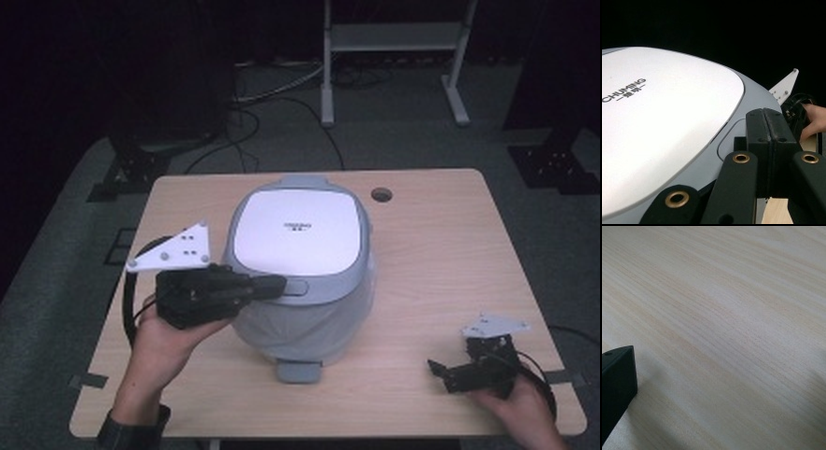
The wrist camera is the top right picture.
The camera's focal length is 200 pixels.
what is distance of the spot at (726,179) to the camera
(A) 1.6 inches (B) 1.1 inches (C) 2.4 inches
Answer:
C
The spot at (819,121) nearer to the lens than the spot at (776,163)?
(A) No (B) Yes
Answer:
A
What is the distance between the spot at (813,156) and the spot at (678,207), measured point to point?
(A) 4.2 inches (B) 1.3 inches (C) 1.9 inches (D) 2.8 inches
Answer:
C
the depth at the spot at (813,156)?
(A) 0.3 inches (B) 0.7 inches (C) 1.4 inches (D) 2.7 inches
Answer:
D
distance the spot at (737,163) and the spot at (819,121)
(A) 34.1 inches (B) 156.5 inches (C) 15.9 inches (D) 73.1 inches
Answer:
C
Using depth, how far is the spot at (732,163) from the spot at (726,179)?
Answer:
0.3 inches
Range to the spot at (737,163)?
(A) 1.9 inches (B) 3.9 inches (C) 1.4 inches (D) 2.7 inches
Answer:
D
